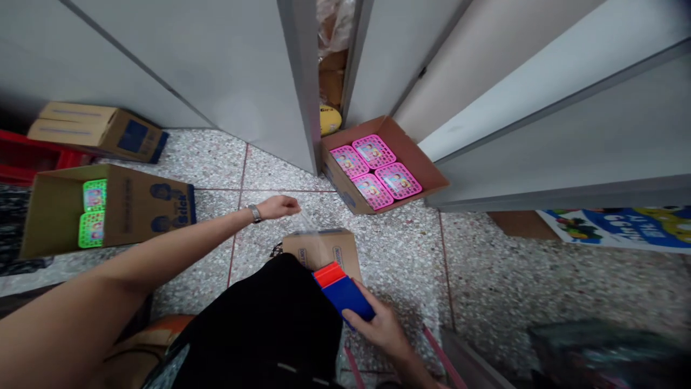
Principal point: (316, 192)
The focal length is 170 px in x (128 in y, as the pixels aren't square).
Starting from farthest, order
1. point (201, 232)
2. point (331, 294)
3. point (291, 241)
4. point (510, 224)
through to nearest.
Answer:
point (510, 224)
point (291, 241)
point (331, 294)
point (201, 232)

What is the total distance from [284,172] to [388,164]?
621 mm

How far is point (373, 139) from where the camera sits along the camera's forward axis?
78.7cm

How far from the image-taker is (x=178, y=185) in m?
0.981

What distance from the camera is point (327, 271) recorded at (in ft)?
1.087

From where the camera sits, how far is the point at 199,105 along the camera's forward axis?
3.382ft

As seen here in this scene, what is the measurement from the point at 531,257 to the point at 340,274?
1.367 metres

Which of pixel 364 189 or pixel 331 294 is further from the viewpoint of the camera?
pixel 364 189

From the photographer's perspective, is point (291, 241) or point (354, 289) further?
point (291, 241)

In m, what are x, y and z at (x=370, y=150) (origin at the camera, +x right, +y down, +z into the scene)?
(0.247, -0.258, 0.781)

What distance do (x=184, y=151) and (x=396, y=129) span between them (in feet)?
4.256

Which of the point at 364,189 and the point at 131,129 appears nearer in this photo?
the point at 364,189

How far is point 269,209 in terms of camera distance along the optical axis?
337 millimetres

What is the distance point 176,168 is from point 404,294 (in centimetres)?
172.6

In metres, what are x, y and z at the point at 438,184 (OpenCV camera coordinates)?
(0.463, -0.045, 0.648)

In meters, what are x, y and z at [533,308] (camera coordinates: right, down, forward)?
(1.162, 0.818, 0.908)

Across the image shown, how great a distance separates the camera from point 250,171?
111.0 centimetres

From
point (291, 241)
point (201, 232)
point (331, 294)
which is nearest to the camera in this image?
point (201, 232)

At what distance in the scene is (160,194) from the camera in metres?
0.852

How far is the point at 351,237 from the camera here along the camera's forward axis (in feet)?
2.276

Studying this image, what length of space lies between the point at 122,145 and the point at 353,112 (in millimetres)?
1291

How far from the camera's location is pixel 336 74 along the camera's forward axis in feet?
2.587

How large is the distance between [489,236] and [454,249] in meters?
0.239
